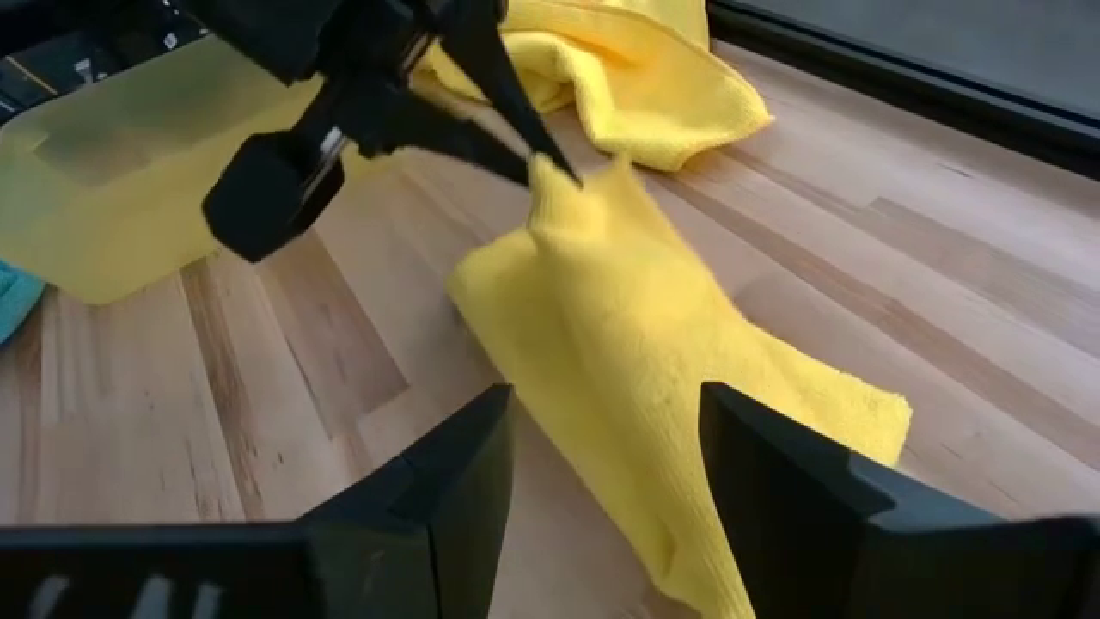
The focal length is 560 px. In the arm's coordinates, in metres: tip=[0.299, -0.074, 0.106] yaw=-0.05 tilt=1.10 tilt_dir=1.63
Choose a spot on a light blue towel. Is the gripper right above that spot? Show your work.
Light blue towel: pixel (28, 293)
Where the gripper would land: (659, 576)
Error right in the image ≈ -0.377 m
Error up in the image ≈ 0.184 m
Image right, in the arm's axes = (cos(yaw), sin(yaw)) = (cos(-0.05), sin(-0.05)) = (0.999, -0.050)
Image up, in the arm's axes = (-sin(yaw), cos(yaw)) = (0.050, 0.999)
Move = error right * image right + error up * image up = -0.377 * (0.999, -0.050) + 0.184 * (0.050, 0.999) = (-0.367, 0.203) m
New position = tip + move = (0.299, -0.074) + (-0.367, 0.203) = (-0.068, 0.129) m
Distance to move = sqrt((-0.367)^2 + 0.203^2) = 0.419 m
Lined up (within 0.02 m)? 0.419 >= 0.02, so no
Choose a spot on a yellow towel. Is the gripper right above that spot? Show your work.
Yellow towel: pixel (666, 104)
Where the gripper would land: (659, 576)
Error right in the image ≈ 0.038 m
Error up in the image ≈ 0.283 m
Image right, in the arm's axes = (cos(yaw), sin(yaw)) = (cos(-0.05), sin(-0.05)) = (0.999, -0.050)
Image up, in the arm's axes = (-sin(yaw), cos(yaw)) = (0.050, 0.999)
Move = error right * image right + error up * image up = 0.038 * (0.999, -0.050) + 0.283 * (0.050, 0.999) = (0.052, 0.281) m
New position = tip + move = (0.299, -0.074) + (0.052, 0.281) = (0.351, 0.207) m
Distance to move = sqrt(0.052^2 + 0.281^2) = 0.286 m
Lined up (within 0.02 m)? 0.286 >= 0.02, so no
